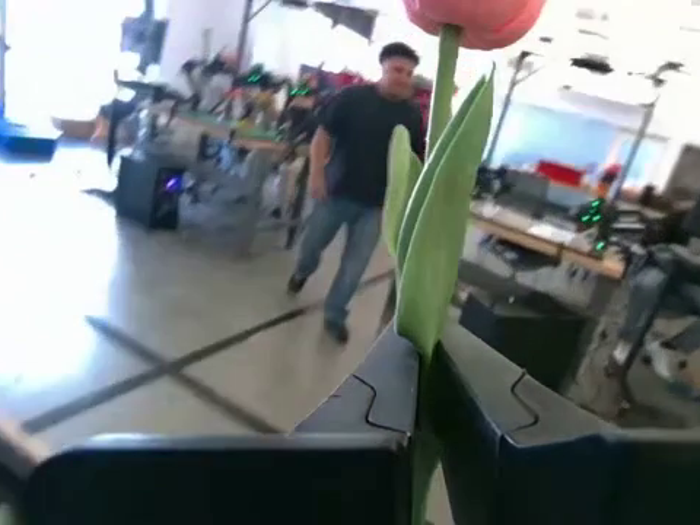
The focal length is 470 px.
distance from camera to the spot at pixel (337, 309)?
Roughly 267.0cm.

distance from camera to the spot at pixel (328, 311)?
Roughly 269.8cm.

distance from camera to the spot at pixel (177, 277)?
Roughly 290.4cm.

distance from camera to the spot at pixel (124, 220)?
Roughly 352.6cm.

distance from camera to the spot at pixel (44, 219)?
Roughly 322.7cm.

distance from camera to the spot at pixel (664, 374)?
Roughly 283.7cm.

